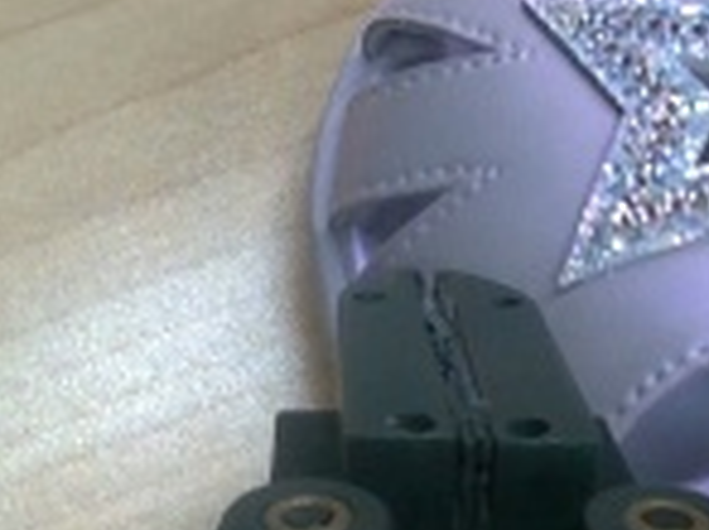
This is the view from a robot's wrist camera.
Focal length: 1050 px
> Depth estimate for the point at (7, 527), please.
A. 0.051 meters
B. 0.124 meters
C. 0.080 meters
B
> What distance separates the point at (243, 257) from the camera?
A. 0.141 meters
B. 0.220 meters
A
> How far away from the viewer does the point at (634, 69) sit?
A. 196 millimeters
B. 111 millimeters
B
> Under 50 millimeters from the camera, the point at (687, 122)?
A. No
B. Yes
A
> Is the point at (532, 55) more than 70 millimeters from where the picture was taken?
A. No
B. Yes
B
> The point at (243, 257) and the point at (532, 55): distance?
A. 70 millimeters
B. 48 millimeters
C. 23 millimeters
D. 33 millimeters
B
